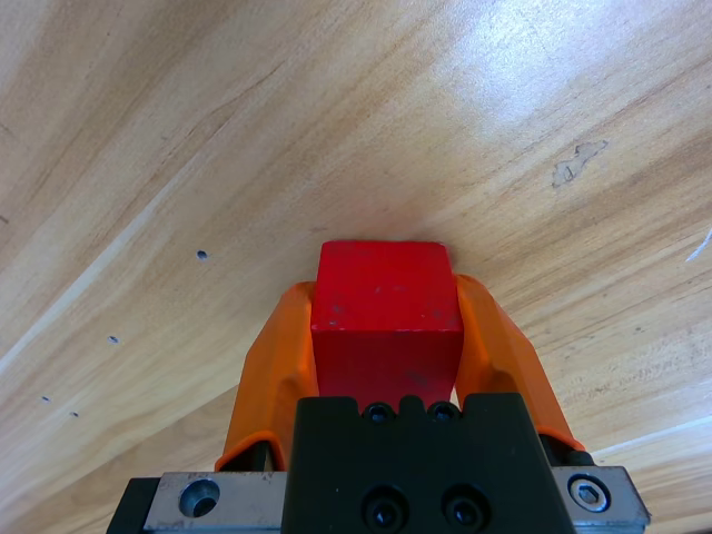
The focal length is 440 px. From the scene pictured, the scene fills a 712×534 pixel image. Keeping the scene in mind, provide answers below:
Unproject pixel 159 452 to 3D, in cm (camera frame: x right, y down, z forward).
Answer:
(-10.8, 10.0, 23.9)

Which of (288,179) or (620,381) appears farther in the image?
(620,381)

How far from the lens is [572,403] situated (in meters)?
0.19

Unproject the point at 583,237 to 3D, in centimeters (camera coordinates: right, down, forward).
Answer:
(7.2, -1.0, 13.8)

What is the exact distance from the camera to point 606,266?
14.4cm

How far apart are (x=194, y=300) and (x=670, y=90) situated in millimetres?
163

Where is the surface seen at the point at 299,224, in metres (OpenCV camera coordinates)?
(-0.018, -0.015, 0.143)

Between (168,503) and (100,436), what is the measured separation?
0.20m

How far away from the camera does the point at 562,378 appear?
7.05 inches

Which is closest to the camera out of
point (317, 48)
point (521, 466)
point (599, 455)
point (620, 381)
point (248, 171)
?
point (521, 466)

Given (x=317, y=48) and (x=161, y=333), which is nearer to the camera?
(x=317, y=48)

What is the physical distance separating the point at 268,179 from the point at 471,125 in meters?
0.06

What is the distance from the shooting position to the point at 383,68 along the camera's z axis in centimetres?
11.2

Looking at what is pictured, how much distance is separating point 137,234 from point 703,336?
0.679ft

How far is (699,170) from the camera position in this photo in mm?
122

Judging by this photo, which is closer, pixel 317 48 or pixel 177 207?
pixel 317 48

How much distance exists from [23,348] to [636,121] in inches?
9.71

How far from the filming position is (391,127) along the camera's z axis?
0.12m

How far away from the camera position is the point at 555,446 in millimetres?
85

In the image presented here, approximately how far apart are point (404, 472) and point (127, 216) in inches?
4.91

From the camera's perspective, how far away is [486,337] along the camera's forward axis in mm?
106

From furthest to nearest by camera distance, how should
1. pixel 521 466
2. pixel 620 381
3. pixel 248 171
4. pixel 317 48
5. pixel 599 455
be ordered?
pixel 599 455 > pixel 620 381 > pixel 248 171 > pixel 317 48 > pixel 521 466

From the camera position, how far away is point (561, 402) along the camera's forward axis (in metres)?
0.19
